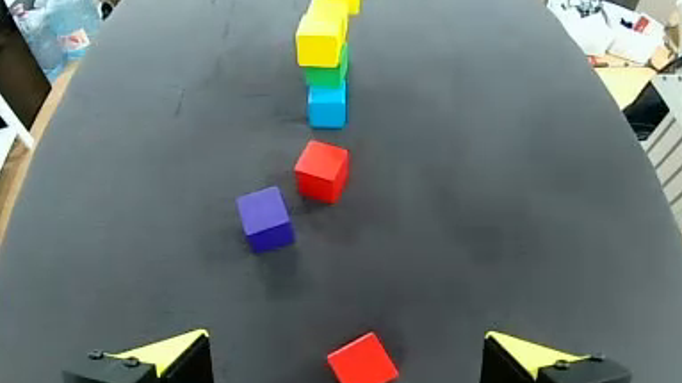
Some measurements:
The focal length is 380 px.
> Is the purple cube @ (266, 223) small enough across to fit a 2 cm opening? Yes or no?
no
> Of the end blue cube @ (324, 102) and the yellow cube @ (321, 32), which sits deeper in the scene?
the end blue cube
